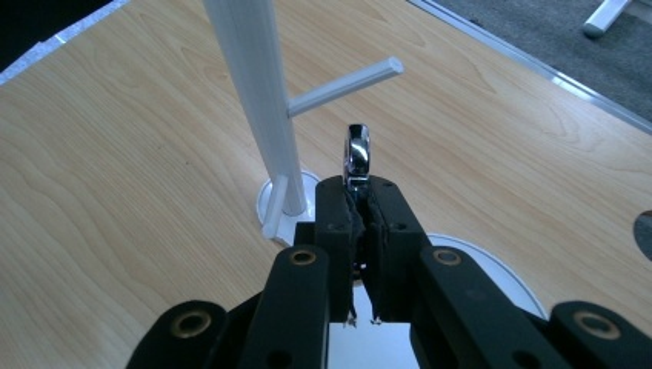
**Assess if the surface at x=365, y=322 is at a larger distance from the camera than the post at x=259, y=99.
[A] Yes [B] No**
A

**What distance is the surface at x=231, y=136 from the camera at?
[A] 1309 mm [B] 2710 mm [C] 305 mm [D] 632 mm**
C

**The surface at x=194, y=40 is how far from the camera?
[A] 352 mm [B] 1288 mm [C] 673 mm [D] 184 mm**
A

